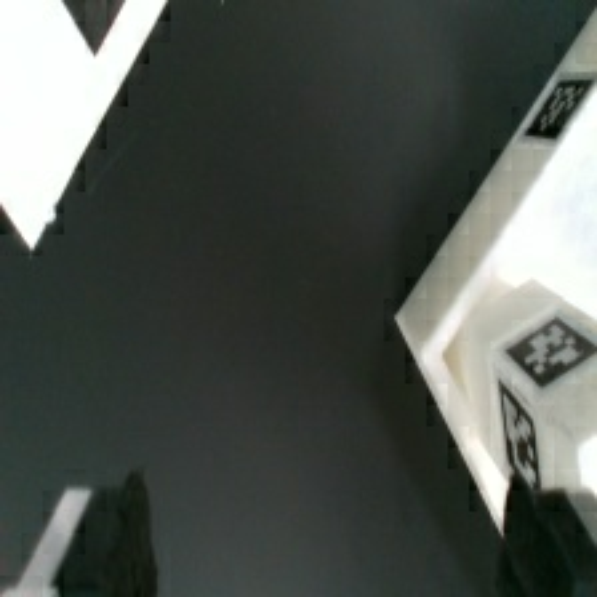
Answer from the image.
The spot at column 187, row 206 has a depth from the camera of 0.182 m.
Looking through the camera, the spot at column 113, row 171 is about 0.176 m away.
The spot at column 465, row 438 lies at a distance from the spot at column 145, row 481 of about 0.144 m.
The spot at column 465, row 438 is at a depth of 0.178 m.
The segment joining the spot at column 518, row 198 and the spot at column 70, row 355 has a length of 0.192 m.
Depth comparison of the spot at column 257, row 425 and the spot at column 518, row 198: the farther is the spot at column 257, row 425.
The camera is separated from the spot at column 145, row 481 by 0.197 m.
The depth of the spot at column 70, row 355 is 0.186 m.
